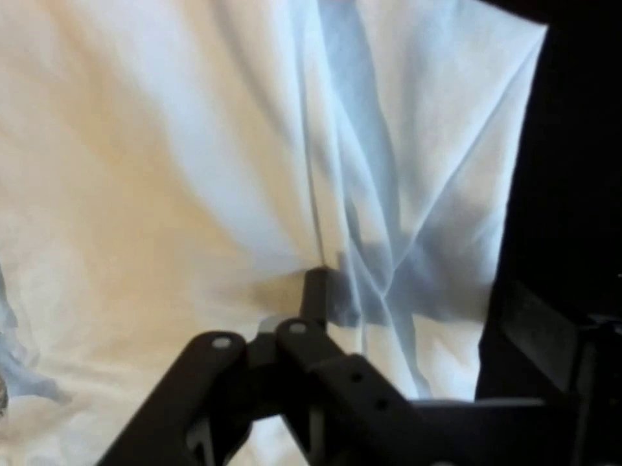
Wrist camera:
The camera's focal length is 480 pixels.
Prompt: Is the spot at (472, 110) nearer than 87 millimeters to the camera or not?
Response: Nope.

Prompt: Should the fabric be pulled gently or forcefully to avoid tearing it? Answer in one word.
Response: Gently

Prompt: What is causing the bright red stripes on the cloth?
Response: The cloth has no red stripes; it is plain and pale, with only folds and shadows.

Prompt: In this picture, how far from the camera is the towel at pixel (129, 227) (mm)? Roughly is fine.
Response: 173 millimeters.

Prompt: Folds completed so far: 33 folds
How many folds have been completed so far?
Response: So far, 33 folds have been completed.

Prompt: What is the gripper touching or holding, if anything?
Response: The gripper's tip appears to be at the creased fabric, pinching or pressing on it.

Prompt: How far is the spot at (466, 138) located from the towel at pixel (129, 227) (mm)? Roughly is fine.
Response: 119 millimeters.

